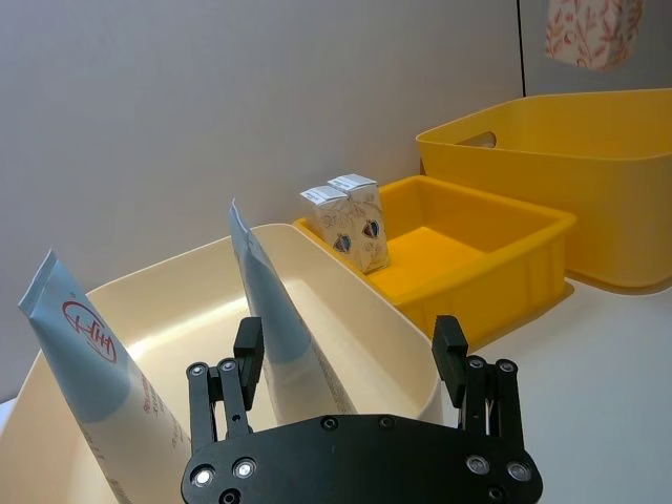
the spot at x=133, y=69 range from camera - 38.9 cm.
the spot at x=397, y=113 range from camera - 50.5 cm.
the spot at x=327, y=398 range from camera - 20.5 cm.
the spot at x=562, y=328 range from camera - 32.2 cm.
